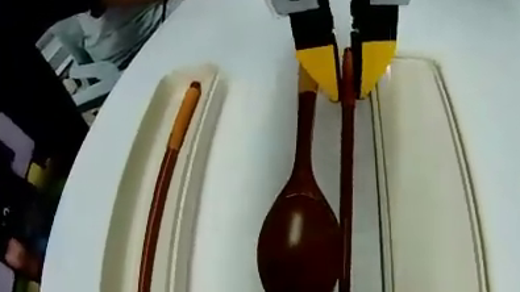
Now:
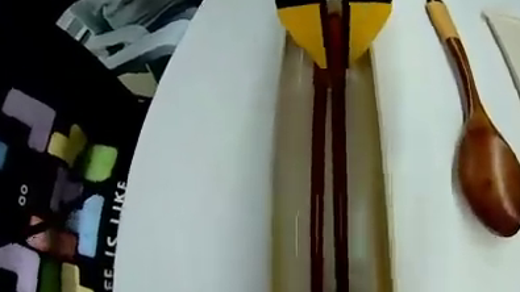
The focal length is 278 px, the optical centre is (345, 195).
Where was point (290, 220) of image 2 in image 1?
[135, 270]
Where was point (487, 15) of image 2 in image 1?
hidden
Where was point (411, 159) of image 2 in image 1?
[228, 227]
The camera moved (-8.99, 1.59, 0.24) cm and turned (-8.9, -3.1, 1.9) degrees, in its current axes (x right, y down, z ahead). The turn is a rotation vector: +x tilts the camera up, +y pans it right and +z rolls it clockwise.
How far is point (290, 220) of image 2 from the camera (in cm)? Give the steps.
Match in image 1: (135, 270)
Lens distortion: too large to triangulate
Depth ≈ 13.7 cm
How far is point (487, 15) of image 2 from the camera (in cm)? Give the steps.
Match in image 1: hidden, so can't triangulate
Depth ≈ 17.3 cm
